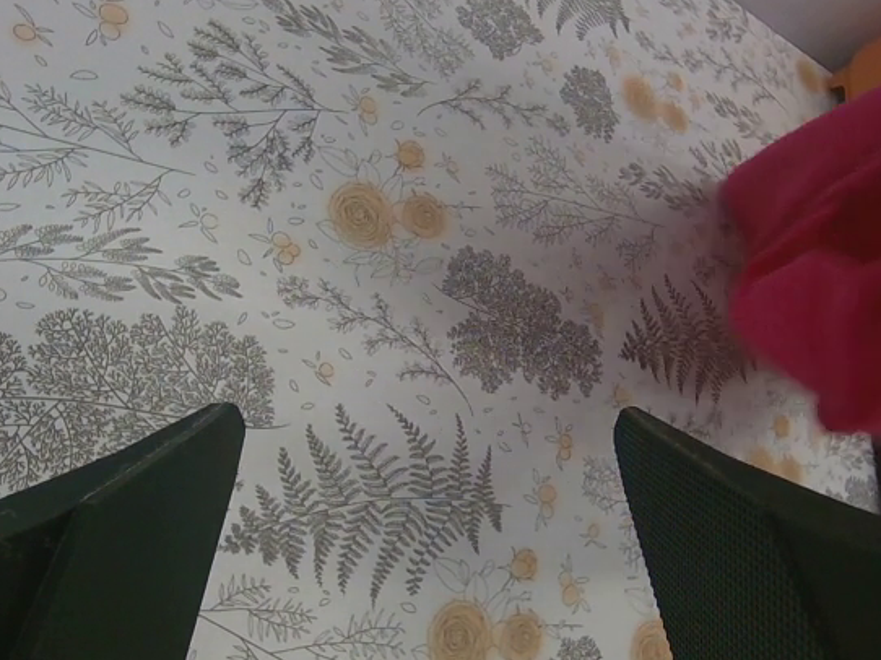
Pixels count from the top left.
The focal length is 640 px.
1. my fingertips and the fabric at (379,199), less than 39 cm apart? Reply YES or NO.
YES
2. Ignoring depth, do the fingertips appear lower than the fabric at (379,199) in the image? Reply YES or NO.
YES
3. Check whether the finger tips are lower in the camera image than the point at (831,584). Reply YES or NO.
NO
